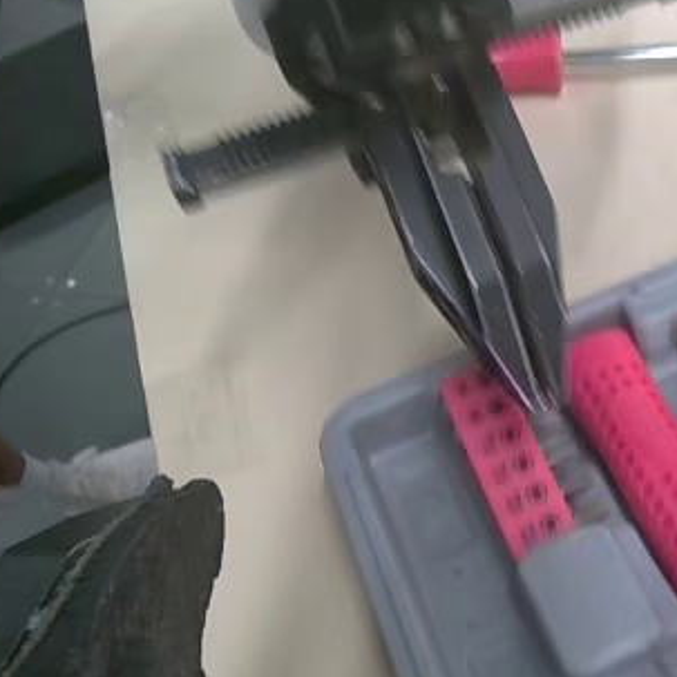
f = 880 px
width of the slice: not visible
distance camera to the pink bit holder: 21.2cm
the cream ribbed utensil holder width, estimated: can't see any cream ribbed utensil holder
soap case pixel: no soap case in view
